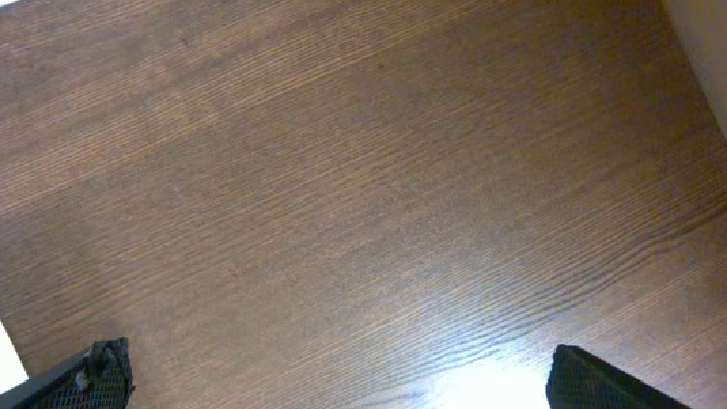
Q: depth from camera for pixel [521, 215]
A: 0.393 metres.
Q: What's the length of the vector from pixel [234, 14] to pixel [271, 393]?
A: 0.308 metres.
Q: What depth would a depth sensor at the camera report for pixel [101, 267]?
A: 0.325 metres.
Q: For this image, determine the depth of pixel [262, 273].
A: 0.348 metres.
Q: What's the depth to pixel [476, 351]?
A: 0.378 metres.
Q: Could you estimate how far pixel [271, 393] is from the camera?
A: 0.344 metres.
